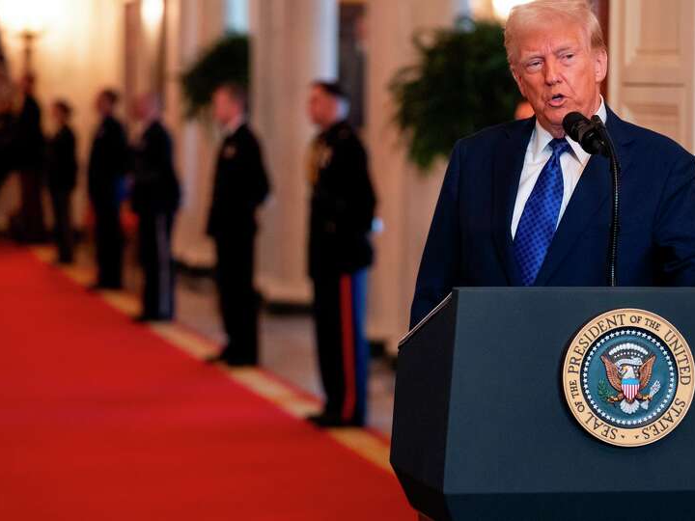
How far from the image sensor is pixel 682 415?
216 cm

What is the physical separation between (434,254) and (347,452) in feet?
12.2

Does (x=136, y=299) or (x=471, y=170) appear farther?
(x=136, y=299)

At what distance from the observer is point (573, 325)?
2127mm

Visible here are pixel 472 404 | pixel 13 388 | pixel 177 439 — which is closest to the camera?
pixel 472 404

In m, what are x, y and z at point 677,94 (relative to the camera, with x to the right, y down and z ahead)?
(0.92, -0.46, 3.90)

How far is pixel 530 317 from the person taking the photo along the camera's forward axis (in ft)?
6.96

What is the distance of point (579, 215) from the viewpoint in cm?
257

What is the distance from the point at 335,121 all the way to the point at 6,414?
228 cm

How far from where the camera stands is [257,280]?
40.1 ft

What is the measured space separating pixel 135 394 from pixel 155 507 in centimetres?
287

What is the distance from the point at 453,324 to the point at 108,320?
9579mm

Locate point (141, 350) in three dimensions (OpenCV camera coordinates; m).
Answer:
(-1.44, 0.63, 9.86)

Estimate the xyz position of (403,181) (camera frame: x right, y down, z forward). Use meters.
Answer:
(0.35, -0.50, 8.90)

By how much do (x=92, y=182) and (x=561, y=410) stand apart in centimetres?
1142

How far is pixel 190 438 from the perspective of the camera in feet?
22.1

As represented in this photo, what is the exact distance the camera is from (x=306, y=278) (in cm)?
1154

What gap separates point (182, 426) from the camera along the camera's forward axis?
7065 mm

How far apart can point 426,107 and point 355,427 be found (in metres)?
1.74

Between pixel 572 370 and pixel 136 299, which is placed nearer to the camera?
pixel 572 370

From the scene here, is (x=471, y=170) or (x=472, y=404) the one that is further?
(x=471, y=170)

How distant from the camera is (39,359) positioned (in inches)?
367

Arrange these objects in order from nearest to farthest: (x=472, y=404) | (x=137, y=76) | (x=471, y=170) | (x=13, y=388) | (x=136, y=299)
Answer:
(x=472, y=404)
(x=471, y=170)
(x=13, y=388)
(x=136, y=299)
(x=137, y=76)
